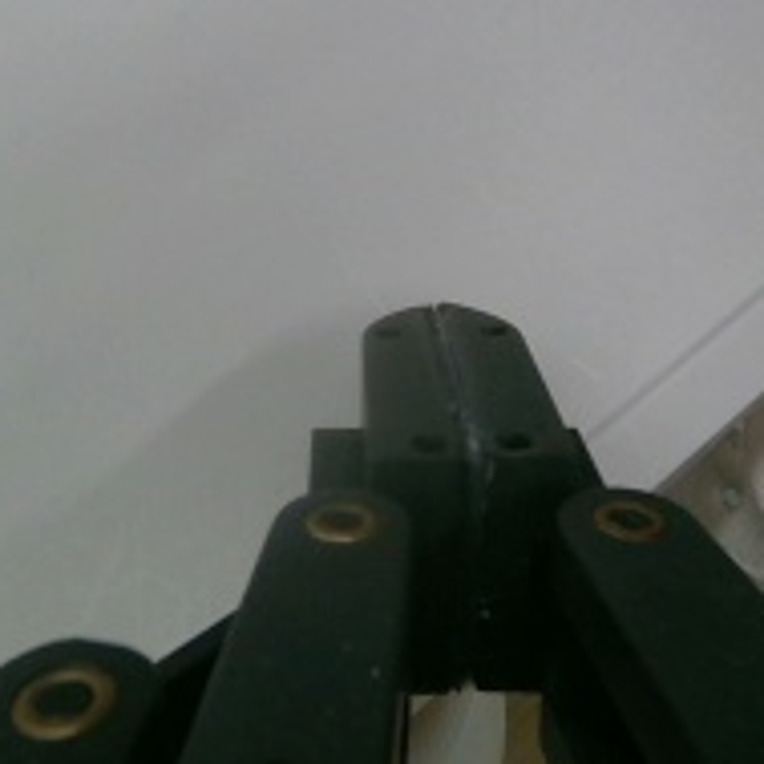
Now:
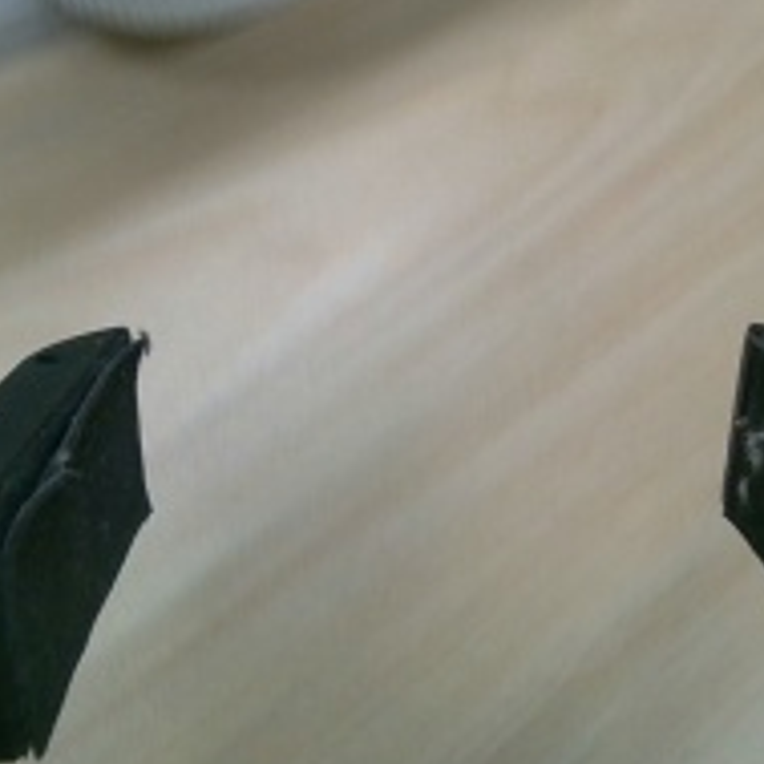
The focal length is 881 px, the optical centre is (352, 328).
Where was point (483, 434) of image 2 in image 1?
out of view
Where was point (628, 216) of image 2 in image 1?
out of view
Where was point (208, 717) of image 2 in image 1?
out of view
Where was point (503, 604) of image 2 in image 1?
out of view
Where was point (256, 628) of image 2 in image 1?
out of view
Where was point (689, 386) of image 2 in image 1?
out of view
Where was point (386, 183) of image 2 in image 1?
out of view
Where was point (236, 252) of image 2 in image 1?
out of view
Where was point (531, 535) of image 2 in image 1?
out of view
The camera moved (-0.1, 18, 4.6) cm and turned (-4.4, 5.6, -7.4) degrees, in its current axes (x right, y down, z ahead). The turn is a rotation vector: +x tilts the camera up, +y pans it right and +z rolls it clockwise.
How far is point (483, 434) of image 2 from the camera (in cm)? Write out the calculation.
Same point in image 1: out of view, so can't triangulate
Depth by eye ≈ 17.7 cm
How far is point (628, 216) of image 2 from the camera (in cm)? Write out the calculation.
Same point in image 1: out of view, so can't triangulate
Depth by eye ≈ 20.1 cm
